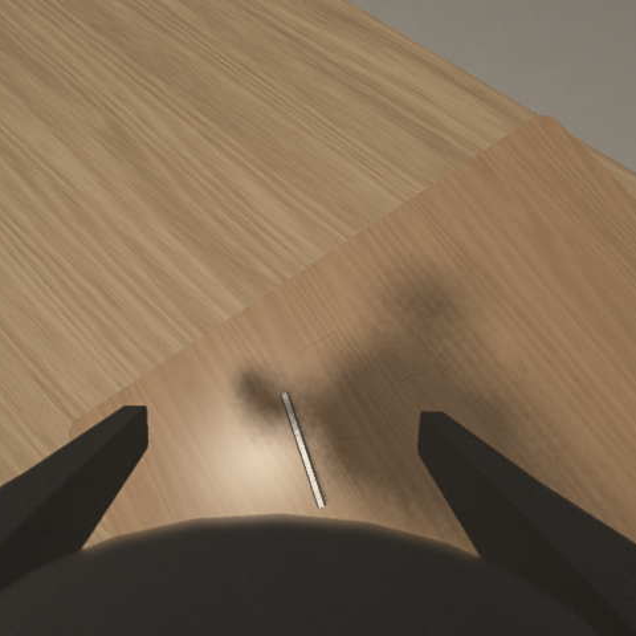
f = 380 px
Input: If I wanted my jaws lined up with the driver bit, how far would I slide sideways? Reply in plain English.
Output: About 1.0 centimeters right, I think.
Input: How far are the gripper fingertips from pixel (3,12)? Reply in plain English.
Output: 38.3 centimeters, roughly.
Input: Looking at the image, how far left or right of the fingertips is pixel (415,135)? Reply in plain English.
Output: Approximately 8.1 centimeters right.
